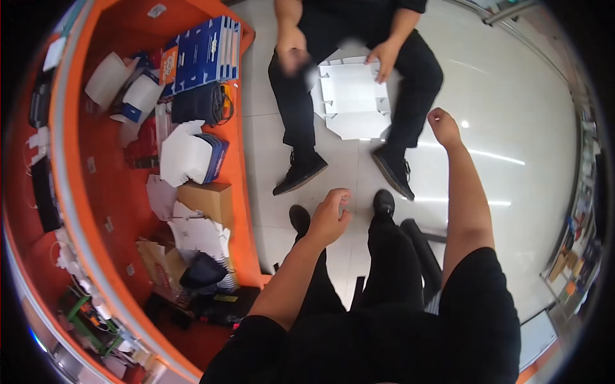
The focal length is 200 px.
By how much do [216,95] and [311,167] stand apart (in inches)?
20.01

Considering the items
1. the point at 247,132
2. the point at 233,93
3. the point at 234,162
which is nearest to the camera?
the point at 233,93

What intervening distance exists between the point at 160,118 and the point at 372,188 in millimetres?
1070

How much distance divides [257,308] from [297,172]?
64.9 cm

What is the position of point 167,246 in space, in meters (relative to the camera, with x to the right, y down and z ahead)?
(-0.755, 0.259, 0.850)

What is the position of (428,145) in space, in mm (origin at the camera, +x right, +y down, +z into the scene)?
(570, -253, 782)

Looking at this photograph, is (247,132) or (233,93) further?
(247,132)

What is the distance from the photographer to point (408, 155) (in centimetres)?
80.0

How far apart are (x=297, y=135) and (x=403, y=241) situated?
60.7 cm

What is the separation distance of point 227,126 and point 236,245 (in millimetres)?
587

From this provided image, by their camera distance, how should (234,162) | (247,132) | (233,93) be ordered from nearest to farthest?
1. (233,93)
2. (234,162)
3. (247,132)

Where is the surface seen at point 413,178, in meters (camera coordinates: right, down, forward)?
(0.496, -0.094, 0.827)

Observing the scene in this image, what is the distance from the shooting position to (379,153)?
31.51 inches

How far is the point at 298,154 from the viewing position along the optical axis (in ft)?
2.84

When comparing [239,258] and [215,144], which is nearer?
[215,144]

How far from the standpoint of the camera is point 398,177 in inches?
31.60

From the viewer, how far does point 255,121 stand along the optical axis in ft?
2.93

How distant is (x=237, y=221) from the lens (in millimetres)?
901

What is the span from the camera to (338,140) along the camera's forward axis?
0.87 meters

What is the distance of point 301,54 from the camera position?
465 millimetres

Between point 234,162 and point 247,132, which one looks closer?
point 234,162

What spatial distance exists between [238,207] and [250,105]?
0.50 m

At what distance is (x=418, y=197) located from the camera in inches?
33.69
